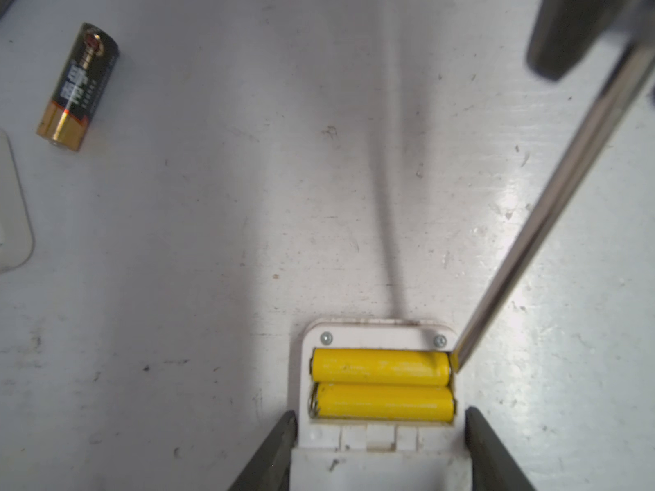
The arm nudges the black-and-gold battery at [77, 87] directly toward the white plastic remote control. In which image direction does the black-and-gold battery at [77, 87] move, left or right? Format: JSON

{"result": "right"}

A scanner reads this picture one horizontal line at a time, beginning with the top line. Which of the white plastic remote control or the black-and-gold battery at [77, 87] does it reach first? Format: JSON

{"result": "the black-and-gold battery"}

If something were placed exactly halfway between the black-and-gold battery at [77, 87] and the white plastic remote control, would it appear to the left of the black-and-gold battery at [77, 87]? Format: JSON

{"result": "no"}

Suppose a haze effect is added that grows stronger toward the top of the picture; which of the white plastic remote control or the black-and-gold battery at [77, 87] looks hazier? Format: JSON

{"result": "the black-and-gold battery"}

